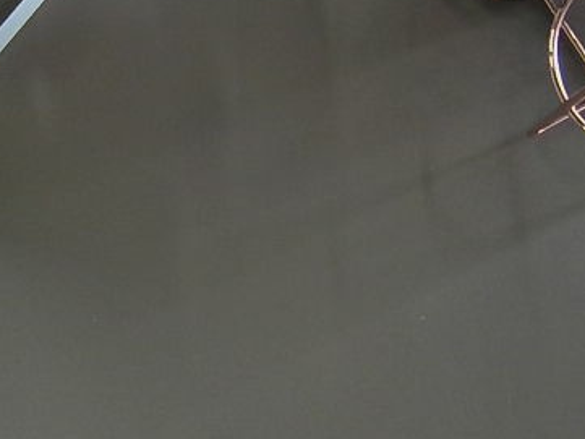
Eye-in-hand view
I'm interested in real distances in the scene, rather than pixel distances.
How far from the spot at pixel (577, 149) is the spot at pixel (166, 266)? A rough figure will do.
0.20 meters.
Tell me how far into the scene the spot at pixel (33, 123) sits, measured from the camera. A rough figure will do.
0.37 meters.
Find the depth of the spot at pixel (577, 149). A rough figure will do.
0.36 meters.
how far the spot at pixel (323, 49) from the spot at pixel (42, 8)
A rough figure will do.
0.15 meters.
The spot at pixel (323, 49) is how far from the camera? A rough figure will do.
0.37 meters.
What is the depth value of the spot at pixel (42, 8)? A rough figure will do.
0.38 meters.
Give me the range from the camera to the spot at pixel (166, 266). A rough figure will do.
0.37 meters.
